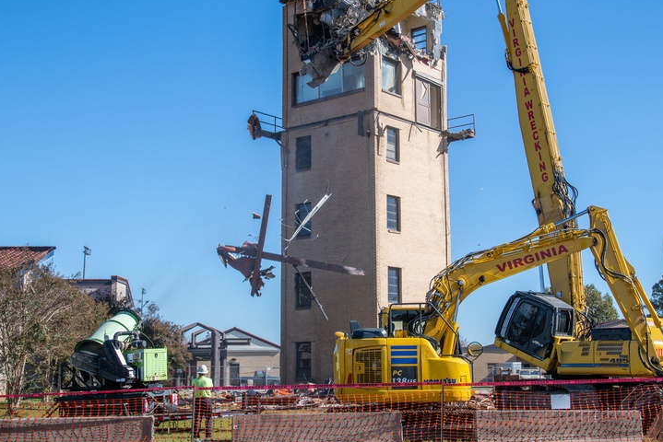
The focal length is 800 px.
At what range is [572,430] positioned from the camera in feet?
45.2

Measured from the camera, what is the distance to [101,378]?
61.7 feet

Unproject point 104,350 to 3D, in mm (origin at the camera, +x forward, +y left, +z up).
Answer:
(18609, 5214, -2976)

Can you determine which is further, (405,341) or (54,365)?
(54,365)

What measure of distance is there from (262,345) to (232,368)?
138 inches

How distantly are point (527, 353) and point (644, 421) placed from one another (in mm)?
3434

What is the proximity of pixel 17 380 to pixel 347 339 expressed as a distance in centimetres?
1177

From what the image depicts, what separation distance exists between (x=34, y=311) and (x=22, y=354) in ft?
4.19

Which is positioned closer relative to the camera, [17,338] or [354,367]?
[354,367]

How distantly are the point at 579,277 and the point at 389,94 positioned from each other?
16.3 metres

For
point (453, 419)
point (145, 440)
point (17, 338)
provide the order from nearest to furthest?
point (145, 440) < point (453, 419) < point (17, 338)

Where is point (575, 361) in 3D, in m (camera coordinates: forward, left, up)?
(17.38, -5.28, -3.04)

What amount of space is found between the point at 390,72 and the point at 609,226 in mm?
18188

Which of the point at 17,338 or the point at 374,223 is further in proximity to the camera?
the point at 374,223

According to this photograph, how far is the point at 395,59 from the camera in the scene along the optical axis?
1323 inches

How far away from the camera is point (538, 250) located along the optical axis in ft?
57.9

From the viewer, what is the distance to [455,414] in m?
15.2

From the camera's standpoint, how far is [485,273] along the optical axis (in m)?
18.0

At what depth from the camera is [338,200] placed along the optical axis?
32.9 meters

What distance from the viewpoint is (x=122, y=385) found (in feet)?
60.3

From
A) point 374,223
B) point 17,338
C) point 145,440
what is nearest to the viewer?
point 145,440

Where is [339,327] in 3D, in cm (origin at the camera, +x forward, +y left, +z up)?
(3214, -34, -424)

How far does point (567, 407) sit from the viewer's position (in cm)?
1563
